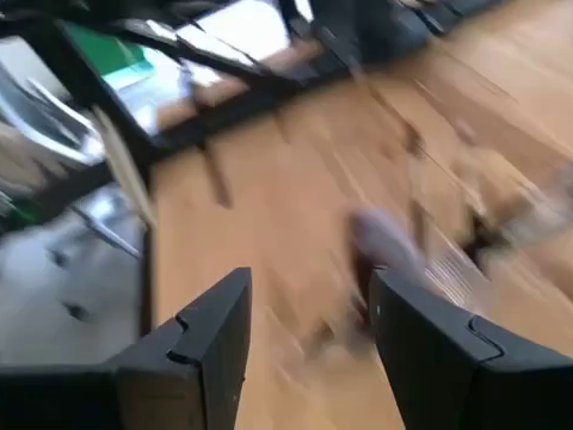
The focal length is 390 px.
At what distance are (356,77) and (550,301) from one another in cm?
35.4

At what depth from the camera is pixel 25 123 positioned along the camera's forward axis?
115.4 centimetres

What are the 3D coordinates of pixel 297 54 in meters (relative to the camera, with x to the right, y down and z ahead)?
(0.017, -0.240, 0.576)

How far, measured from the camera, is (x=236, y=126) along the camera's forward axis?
1.742 feet

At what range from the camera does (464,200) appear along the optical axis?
33.7cm

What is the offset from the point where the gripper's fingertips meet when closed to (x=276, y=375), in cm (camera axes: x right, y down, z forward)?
(-1.7, 10.4, 18.6)

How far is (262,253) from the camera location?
0.38 metres

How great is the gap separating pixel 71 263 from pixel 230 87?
1555 millimetres

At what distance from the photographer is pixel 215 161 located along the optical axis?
499mm

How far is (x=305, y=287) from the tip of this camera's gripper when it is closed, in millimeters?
231

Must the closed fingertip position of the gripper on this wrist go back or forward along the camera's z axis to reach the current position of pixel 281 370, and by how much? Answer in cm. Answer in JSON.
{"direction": "forward", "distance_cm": 18.6}

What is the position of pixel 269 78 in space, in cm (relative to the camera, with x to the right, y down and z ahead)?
(-2.3, -17.7, 49.9)

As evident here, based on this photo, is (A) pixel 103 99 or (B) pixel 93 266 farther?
(B) pixel 93 266

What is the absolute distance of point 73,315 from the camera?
1.54 m

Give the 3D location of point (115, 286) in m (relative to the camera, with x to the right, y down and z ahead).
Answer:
(-0.705, 0.292, 1.571)

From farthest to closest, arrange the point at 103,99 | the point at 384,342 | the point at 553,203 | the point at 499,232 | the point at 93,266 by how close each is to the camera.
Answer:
the point at 93,266 → the point at 103,99 → the point at 499,232 → the point at 553,203 → the point at 384,342

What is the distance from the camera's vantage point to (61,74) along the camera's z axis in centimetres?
42.2

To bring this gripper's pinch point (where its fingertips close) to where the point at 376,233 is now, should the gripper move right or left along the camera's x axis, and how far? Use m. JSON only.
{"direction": "right", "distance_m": 0.032}

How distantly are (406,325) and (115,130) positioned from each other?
471 mm

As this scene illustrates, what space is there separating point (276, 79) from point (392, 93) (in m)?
0.15

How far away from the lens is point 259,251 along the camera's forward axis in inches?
14.90

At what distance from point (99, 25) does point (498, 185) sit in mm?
426

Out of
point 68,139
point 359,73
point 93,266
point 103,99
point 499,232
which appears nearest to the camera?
point 499,232

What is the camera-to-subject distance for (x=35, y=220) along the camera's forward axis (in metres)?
0.55

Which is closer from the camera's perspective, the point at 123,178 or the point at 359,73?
the point at 123,178

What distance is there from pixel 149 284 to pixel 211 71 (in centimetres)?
26.3
